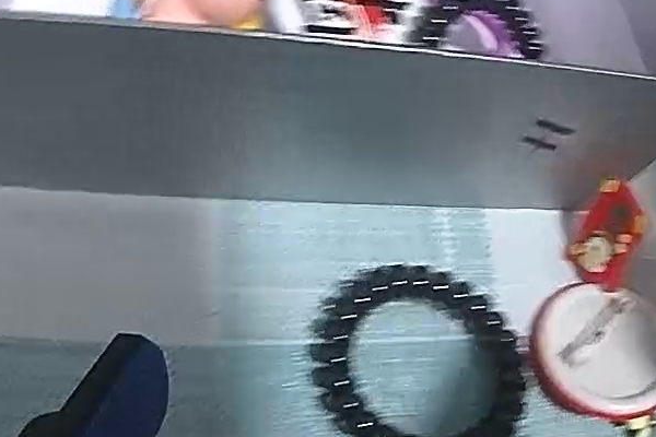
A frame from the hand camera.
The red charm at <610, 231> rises 2.0 cm from the work surface.
